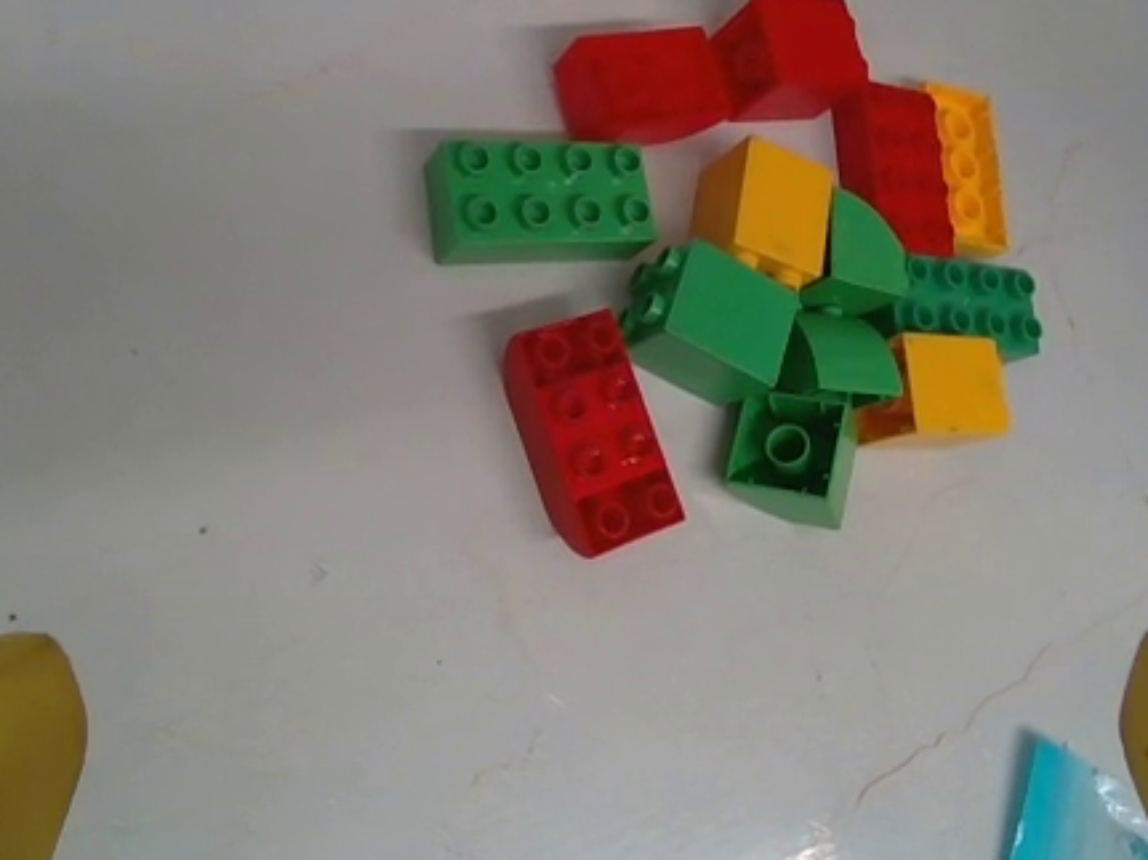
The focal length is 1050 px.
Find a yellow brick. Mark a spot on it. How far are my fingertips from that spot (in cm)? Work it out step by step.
Where the fingertips would meet: at (599, 686), depth ≈ 9.4 cm
Yellow brick: at (760, 198), depth ≈ 31.6 cm
Ahead = object depth - fingertip depth = 31.6 - 9.4 = 22.2 cm
Right of the fingertips ≈ 5.2 cm
Down from the fingertips ≈ -6.5 cm
Straight-line distance = sqrt(ahead^2 + right^2 + down^2) = sqrt(22.2^2 + 5.2^2 + (-6.5)^2) = 23.7 cm
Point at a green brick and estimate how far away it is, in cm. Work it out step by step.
Pixel: (507, 198)
Edge pixels: (430, 201), (648, 201)
Apparent size = 648 - 430 = 218 px
Actual size ≈ 6.4 cm
Distance = focal length * actual size / apparent size = 1050 * 6.4 / 218 = 30.8 cm
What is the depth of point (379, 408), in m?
0.283
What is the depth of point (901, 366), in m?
0.325
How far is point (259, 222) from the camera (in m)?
0.283
